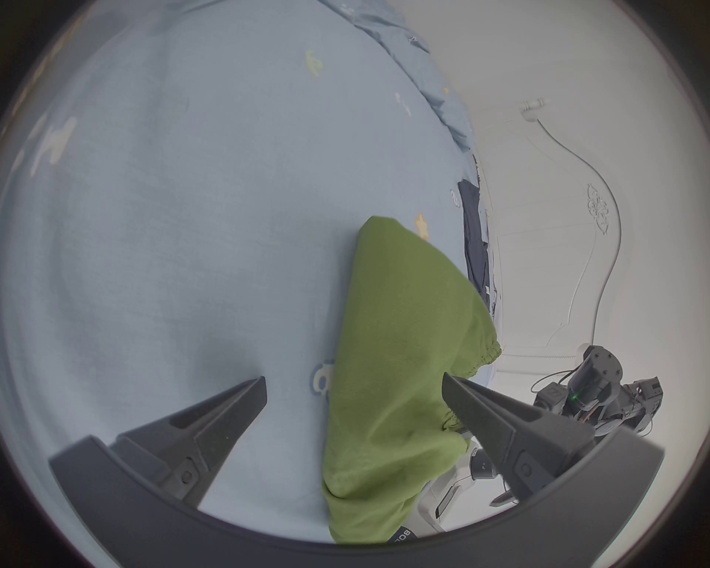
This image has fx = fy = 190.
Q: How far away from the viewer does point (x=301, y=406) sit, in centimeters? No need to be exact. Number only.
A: 10
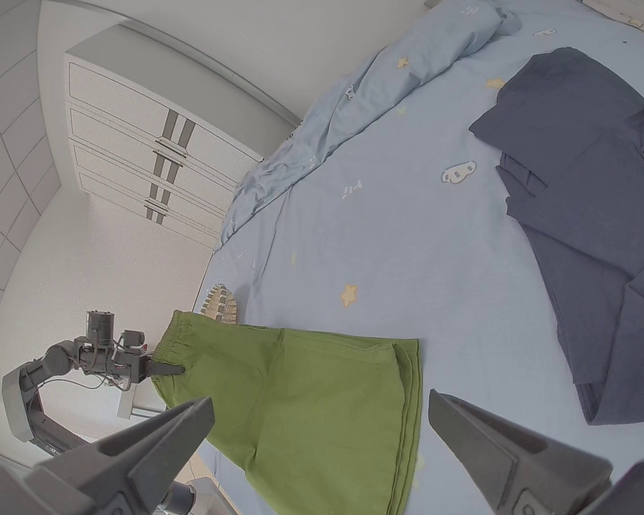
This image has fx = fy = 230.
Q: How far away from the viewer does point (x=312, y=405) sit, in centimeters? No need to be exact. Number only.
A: 28
